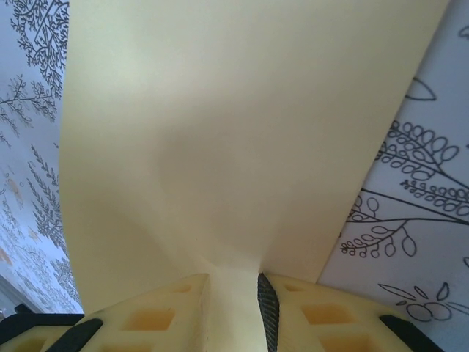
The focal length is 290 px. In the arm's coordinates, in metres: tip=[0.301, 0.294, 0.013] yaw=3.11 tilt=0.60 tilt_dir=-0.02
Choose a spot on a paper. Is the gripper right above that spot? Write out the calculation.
Paper: at (225, 126)
Going straight down, the gripper lands at: (245, 278)
Error right in the picture: about -0.005 m
Error up in the picture: about 0.051 m
Picture right, in the arm's axes = (cos(yaw), sin(yaw)) = (cos(3.11), sin(3.11)) = (-1.000, 0.032)
Picture up, in the arm's axes = (-sin(yaw), cos(yaw)) = (-0.032, -1.000)
Move = error right * picture right + error up * picture up = -0.005 * (-1.000, 0.032) + 0.051 * (-0.032, -1.000) = (0.003, -0.051) m
Goal = tip + move = (0.301, 0.294) + (0.003, -0.051) = (0.304, 0.243) m
Distance to move = sqrt(0.003^2 + (-0.051)^2) = 0.051 m
Lined up (within 0.02 m)? 0.051 >= 0.02, so no
